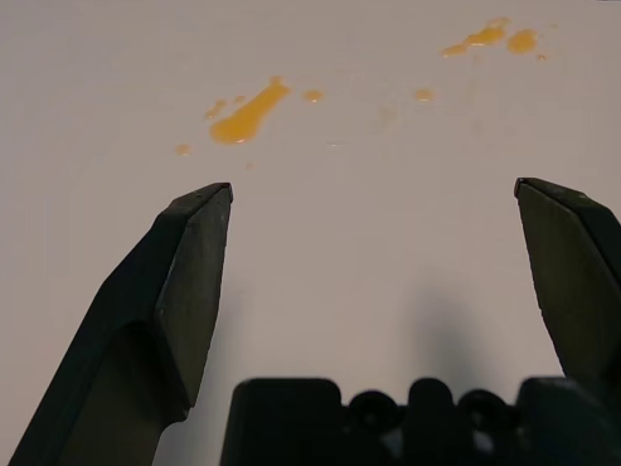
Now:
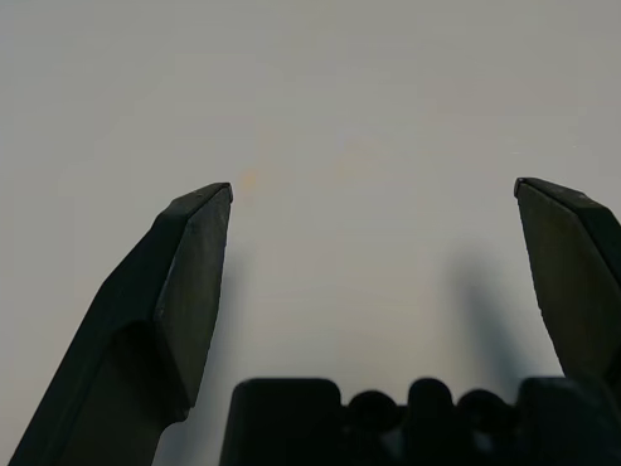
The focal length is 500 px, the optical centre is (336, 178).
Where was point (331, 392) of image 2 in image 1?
on the gripper
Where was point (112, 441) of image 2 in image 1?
on the gripper
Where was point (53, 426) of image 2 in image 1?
on the gripper
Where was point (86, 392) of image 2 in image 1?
on the gripper
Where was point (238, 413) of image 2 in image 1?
on the gripper
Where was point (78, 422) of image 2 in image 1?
on the gripper
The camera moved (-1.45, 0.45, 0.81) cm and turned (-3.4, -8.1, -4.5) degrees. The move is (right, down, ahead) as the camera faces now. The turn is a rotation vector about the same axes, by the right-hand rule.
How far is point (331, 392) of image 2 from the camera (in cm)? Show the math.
Match in image 1: it moves with the camera, so can't triangulate
Depth by eye ≈ 6.3 cm
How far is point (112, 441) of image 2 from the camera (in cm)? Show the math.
Match in image 1: it moves with the camera, so can't triangulate
Depth by eye ≈ 7.0 cm
